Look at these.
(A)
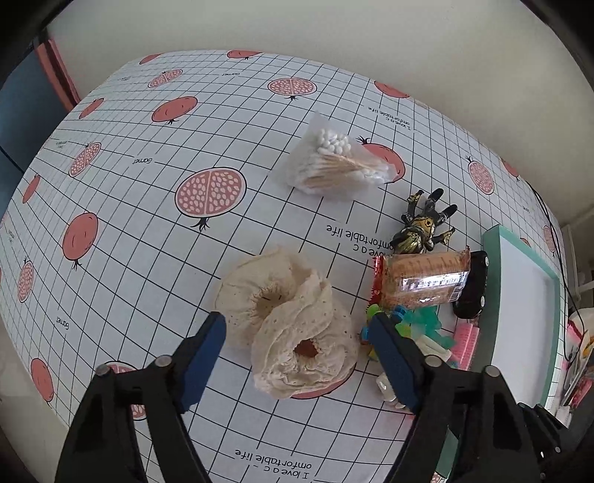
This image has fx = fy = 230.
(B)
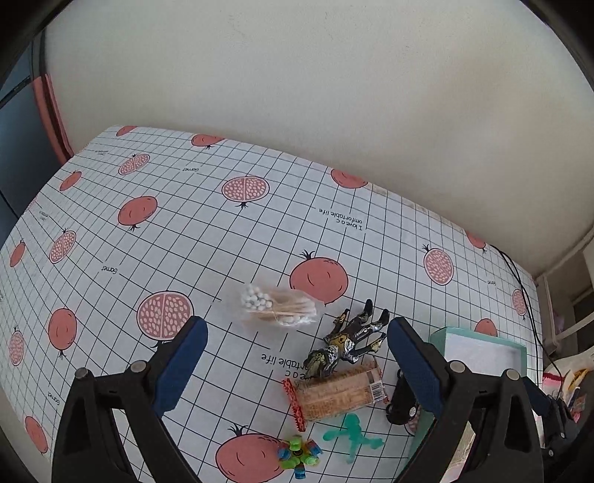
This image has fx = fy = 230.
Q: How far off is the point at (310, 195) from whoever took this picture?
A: 34.5 cm.
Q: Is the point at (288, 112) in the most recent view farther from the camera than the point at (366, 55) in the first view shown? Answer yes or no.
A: Yes.
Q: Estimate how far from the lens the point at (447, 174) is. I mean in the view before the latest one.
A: 24.1 cm.
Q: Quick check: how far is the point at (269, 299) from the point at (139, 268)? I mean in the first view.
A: 13.1 cm.
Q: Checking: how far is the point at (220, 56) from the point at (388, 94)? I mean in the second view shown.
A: 33.1 cm.
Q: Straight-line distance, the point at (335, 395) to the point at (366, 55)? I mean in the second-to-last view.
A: 48.9 cm.
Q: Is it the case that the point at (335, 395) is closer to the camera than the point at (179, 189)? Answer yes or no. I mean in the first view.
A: Yes.
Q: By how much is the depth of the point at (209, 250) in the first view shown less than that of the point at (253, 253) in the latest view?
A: 8.5 cm.
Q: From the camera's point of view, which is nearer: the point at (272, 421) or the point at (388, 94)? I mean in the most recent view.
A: The point at (272, 421).
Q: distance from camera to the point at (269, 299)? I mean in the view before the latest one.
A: 16.9 cm.
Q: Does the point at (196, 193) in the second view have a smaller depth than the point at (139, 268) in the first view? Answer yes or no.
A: No.
